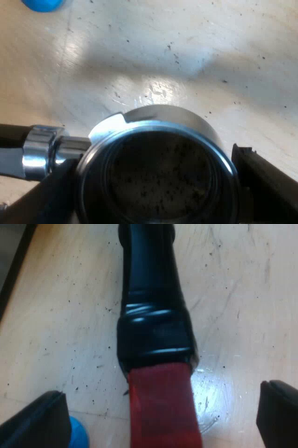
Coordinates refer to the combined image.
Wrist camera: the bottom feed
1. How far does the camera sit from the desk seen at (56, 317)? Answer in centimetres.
It's 26.9 centimetres away.
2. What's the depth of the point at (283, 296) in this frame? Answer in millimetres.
The depth is 257 millimetres.
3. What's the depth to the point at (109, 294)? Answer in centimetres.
I'd estimate 27.2 centimetres.
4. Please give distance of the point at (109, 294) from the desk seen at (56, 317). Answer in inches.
Best guess: 2.2 inches.
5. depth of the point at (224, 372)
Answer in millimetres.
Roughly 241 millimetres from the viewpoint.
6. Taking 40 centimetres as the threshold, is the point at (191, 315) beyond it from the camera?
No
